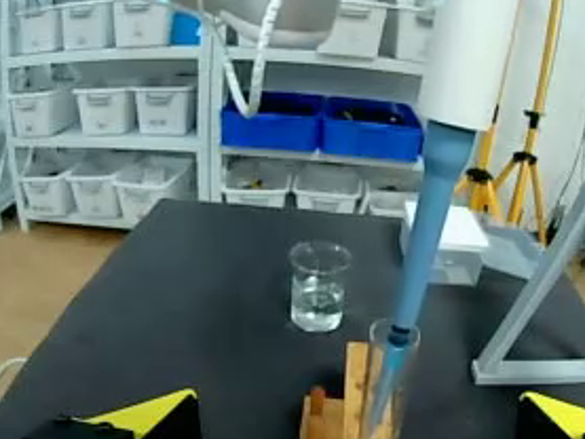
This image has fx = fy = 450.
Is the spot at pixel (478,260) more distant from the camera than 0.2 meters?
Answer: Yep.
Is it the spot at pixel (28,393) or the spot at pixel (385,279) that's closer to the camera? Tell me briefly.
Answer: The spot at pixel (28,393), I think.
which is deeper the spot at pixel (241,336) or the spot at pixel (404,176)
Tell me briefly.
Answer: Probably the spot at pixel (404,176).
What is the depth value of the spot at pixel (138,165) in m? No need to be exact. Tell me briefly.
Answer: About 2.23 meters.
I'd like to know the distance between the spot at pixel (28,393) and the spot at pixel (379,427). Answer in m. No need to be exact. Tell me briefly.
Answer: Roughly 0.36 meters in a straight line.
In this photo, does the spot at pixel (379,427) lie less than 0.1 meters from the point the shot was taken from?
Answer: Nope.
What's the spatial distance between the spot at pixel (385,279) and the spot at pixel (478,260) in m? No need to be exact. Tell me briefly.
Answer: About 0.13 meters apart.
